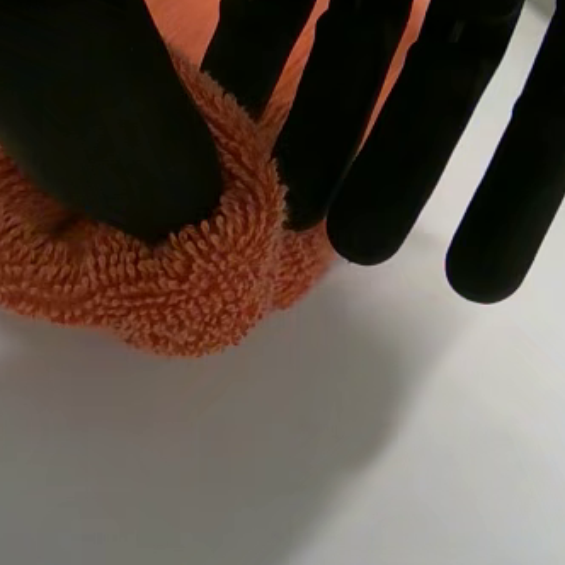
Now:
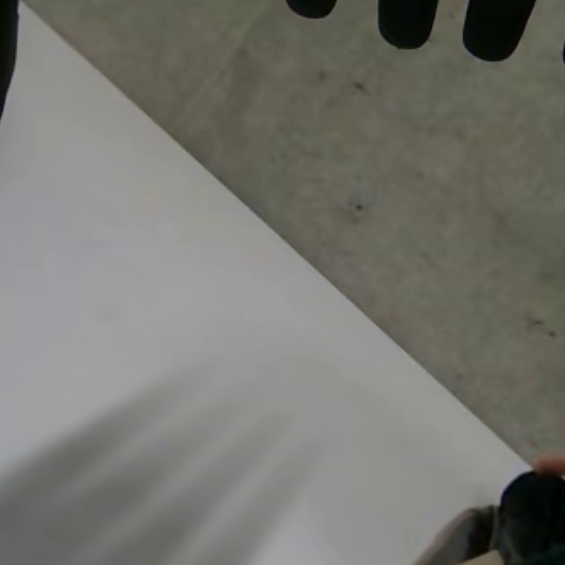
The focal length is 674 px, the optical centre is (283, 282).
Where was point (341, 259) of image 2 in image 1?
out of view
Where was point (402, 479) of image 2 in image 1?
out of view
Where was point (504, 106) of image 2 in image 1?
out of view
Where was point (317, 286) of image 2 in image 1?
out of view
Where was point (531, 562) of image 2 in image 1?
out of view
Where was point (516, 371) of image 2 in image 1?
out of view
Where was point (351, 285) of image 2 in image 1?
out of view
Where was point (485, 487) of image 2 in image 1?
out of view
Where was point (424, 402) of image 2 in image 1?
out of view
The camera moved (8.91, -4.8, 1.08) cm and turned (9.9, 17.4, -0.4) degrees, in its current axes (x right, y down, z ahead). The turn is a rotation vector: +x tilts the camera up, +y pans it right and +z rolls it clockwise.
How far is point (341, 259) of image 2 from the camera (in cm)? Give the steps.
In image 1: out of view, so can't triangulate
Estimated depth ~ 68.9 cm
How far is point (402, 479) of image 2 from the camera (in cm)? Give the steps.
In image 1: out of view, so can't triangulate
Estimated depth ~ 45.3 cm
